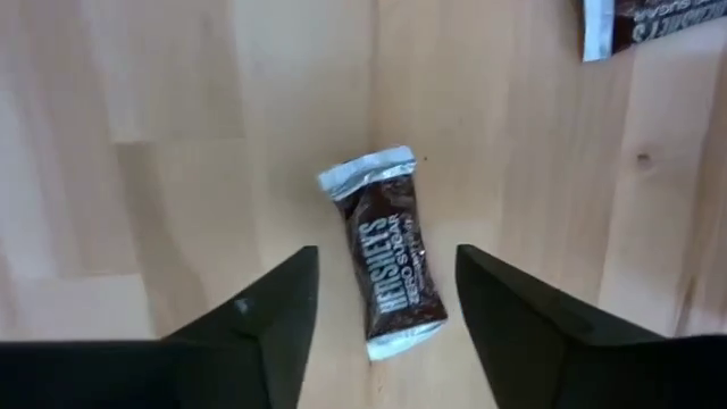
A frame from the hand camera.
<question>How far away from the fingertips is the dark candy bar seen at (392, 289)? A rough figure will do. Write numbers in words.</question>
<answer>two centimetres</answer>
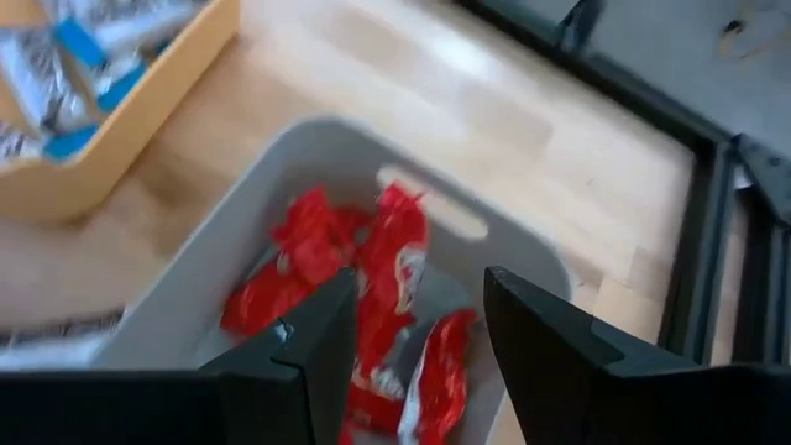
<question>How far away from the fingertips is the grey basket seen at (513, 252)? A rough figure will do. Write numbers in words.</question>
<answer>nine centimetres</answer>
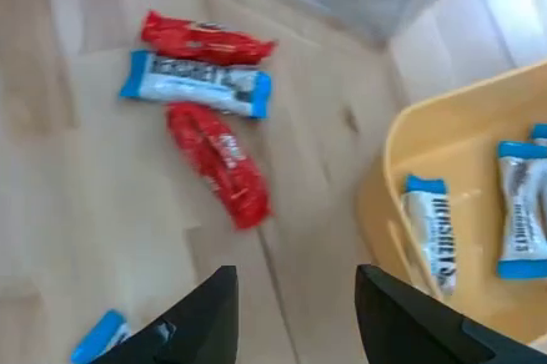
<question>How far away from the fingertips is the orange basket seen at (496, 308)? A rough figure will do. Write numbers in words.</question>
<answer>twenty-one centimetres</answer>
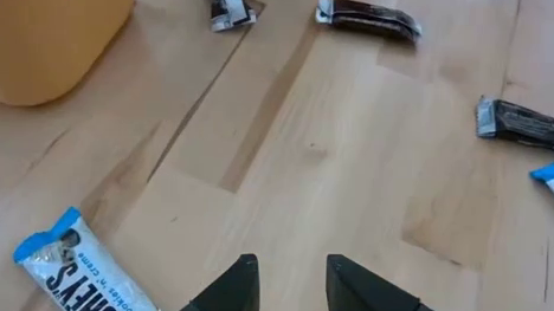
<question>How far away from the fingertips is the blue-and-white candy seen at (90, 297)? A rough figure will do. Write numbers in words.</question>
<answer>nine centimetres</answer>
